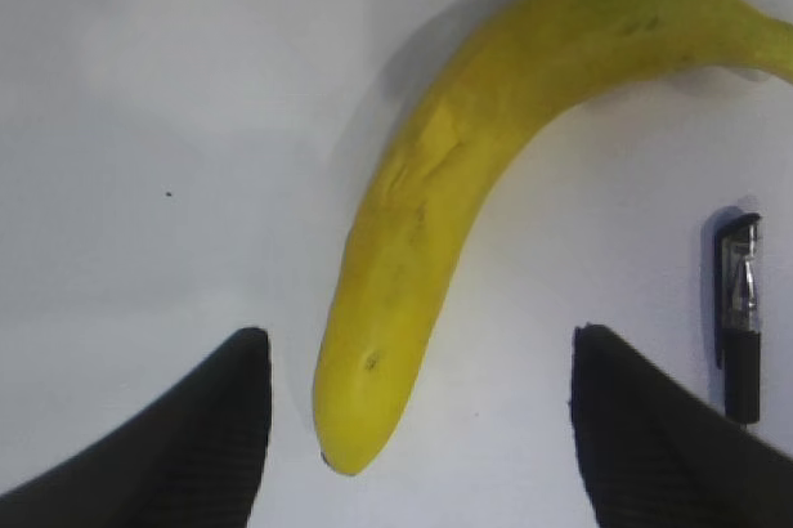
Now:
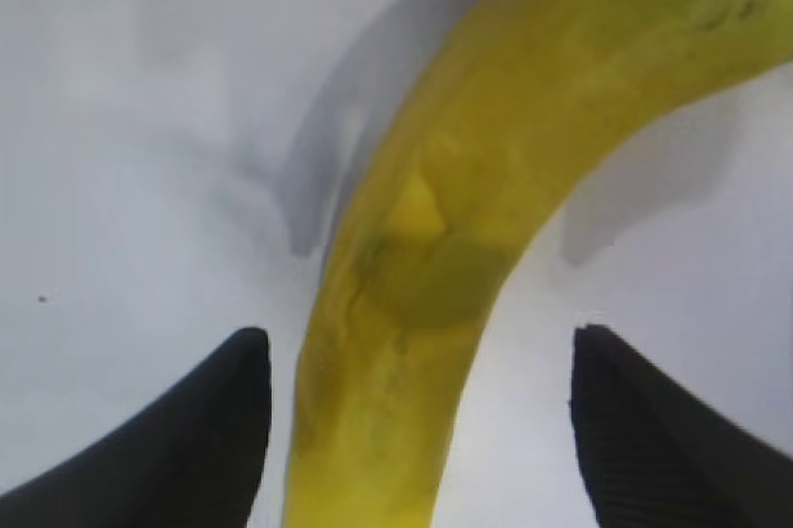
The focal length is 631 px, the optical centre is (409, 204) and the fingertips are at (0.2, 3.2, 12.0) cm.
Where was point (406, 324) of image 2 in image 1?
[425, 200]
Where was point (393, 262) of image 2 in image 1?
[422, 160]
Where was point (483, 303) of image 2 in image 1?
[476, 199]
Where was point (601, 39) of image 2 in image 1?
[562, 35]
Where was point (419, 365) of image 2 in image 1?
[429, 228]
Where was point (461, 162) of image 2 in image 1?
[471, 102]
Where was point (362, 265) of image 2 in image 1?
[402, 162]
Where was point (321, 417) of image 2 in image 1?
[363, 262]
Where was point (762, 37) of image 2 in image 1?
[661, 44]
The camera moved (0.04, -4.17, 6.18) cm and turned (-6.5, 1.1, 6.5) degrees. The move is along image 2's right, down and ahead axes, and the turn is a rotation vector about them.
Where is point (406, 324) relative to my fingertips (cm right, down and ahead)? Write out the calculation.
Match in image 1: (425, 200)
Lens distortion: small
Without the rotation = (425, 200) rotated by (6.5, -1.1, -6.5) degrees = (408, 127)
Parallax in y = 127 - 324 = -197 px
Pixels from centre = 127 - 204 = -77 px
Depth = (focal length × move down - pixels from centre × move ahead) / parallax = (631 × (-4.17) - (-77) × 6.18) / (-197) = (-2631.27 - (-475.86)) / (-197) = -2155.41 / (-197) = 10.9 cm
Right of the camera = (x - centre x) × depth / focal length = (406 - 409) × 10.9 / 631 = -0.1 cm
Down from the camera = (y - centre y) × depth / focal length = (324 - 204) × 10.9 / 631 = 2.1 cm
From the fingertips = (right, down, depth) - fingertips = (-0.1, 2.1, 10.9) - (0.2, 3.2, 12.0) = (-0.3, -1.1, -1.1) cm
If I closed now, would that point be between the fingertips? maybe
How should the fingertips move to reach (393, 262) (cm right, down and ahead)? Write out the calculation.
Match in image 1: (422, 160)
Lens distortion: small
Without the rotation = (422, 160) rotated by (6.5, -1.1, -6.5) degrees = (401, 87)
Parallax in y = 87 - 262 = -175 px
Pixels from centre = 87 - 204 = -117 px
Depth = (focal length × move down - pixels from centre × move ahead) / parallax = (631 × (-4.17) - (-117) × 6.18) / (-175) = (-2631.27 - (-723.06)) / (-175) = -1908.21 / (-175) = 10.9 cm
Right of the camera = (x - centre x) × depth / focal length = (393 - 409) × 10.9 / 631 = -0.3 cm
Down from the camera = (y - centre y) × depth / focal length = (262 - 204) × 10.9 / 631 = 1.0 cm
From the fingertips = (right, down, depth) - fingertips = (-0.3, 1.0, 10.9) - (0.2, 3.2, 12.0) = (-0.5, -2.2, -1.1) cm
If I closed now, would that point be between the fingertips? no
